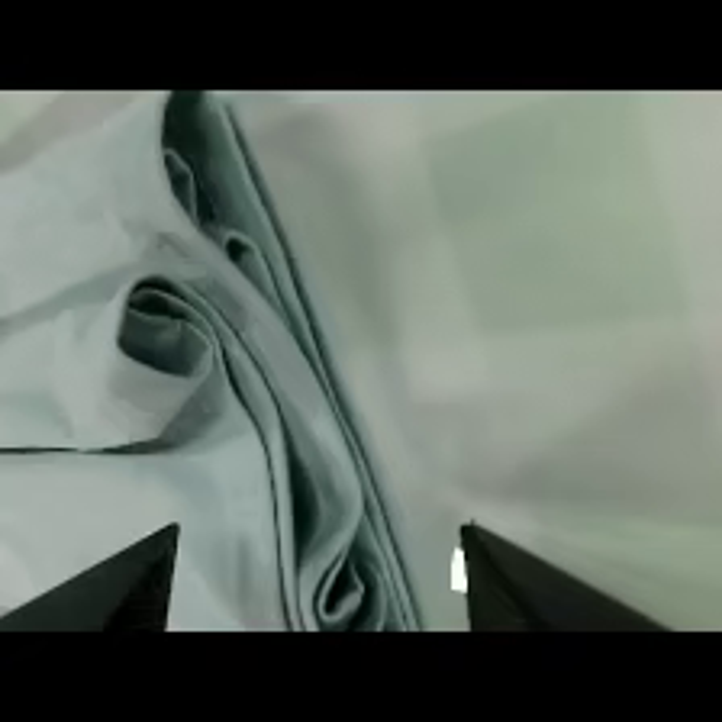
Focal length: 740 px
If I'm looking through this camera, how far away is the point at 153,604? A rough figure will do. around 17 centimetres
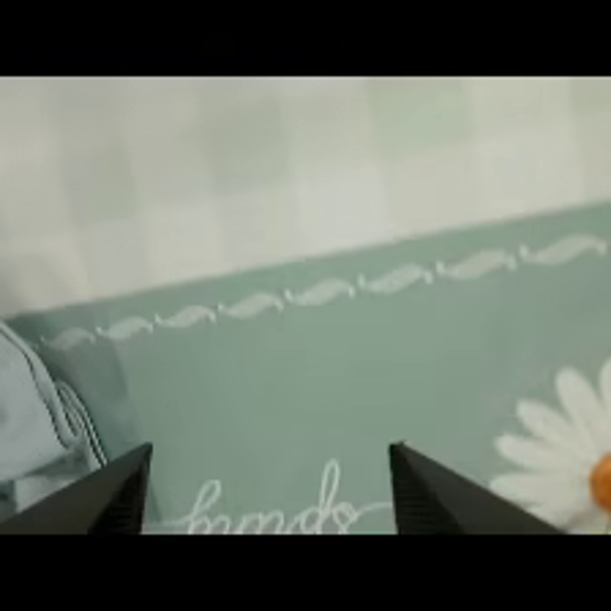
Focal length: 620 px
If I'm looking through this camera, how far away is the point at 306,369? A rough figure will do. around 34 centimetres
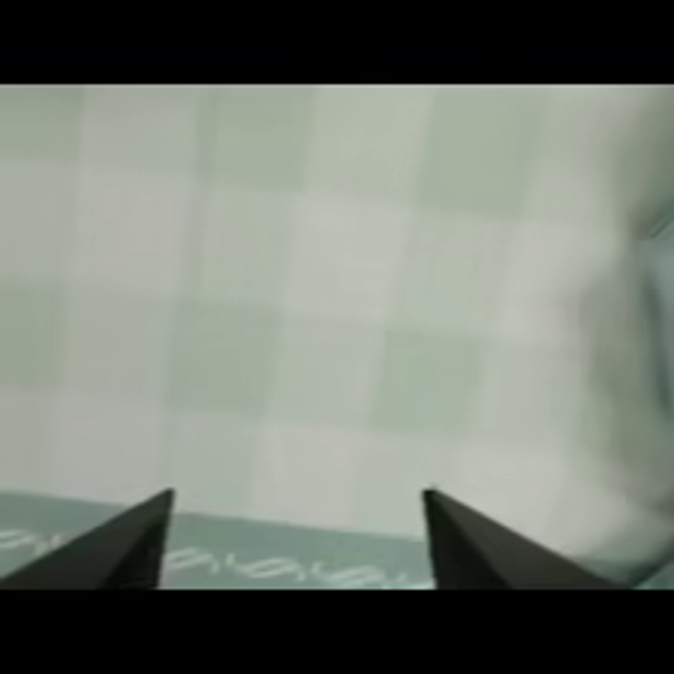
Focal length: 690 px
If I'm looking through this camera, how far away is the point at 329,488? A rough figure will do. around 30 centimetres
